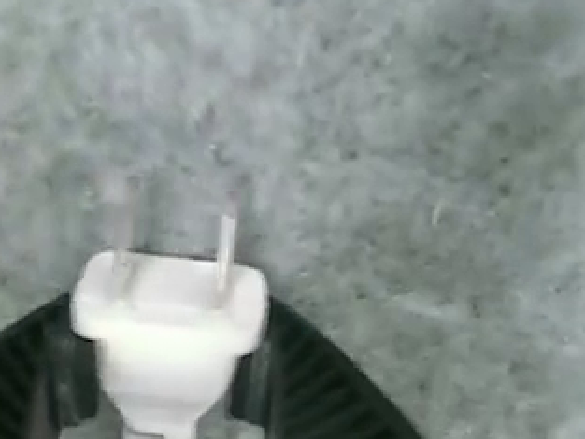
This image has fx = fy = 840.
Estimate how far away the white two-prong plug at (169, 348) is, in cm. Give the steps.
Actual size ≈ 2.4 cm
Edges: (73, 299), (231, 380)
Size in pixels = sqrt((231 - 73)^2 + (380 - 299)^2) = 178 px
Depth = focal length * actual size / size in pixels = 840 * 2.4 / 178 = 11.3 cm
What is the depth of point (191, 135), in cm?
11.2
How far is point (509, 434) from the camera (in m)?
0.139
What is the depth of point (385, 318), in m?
0.127
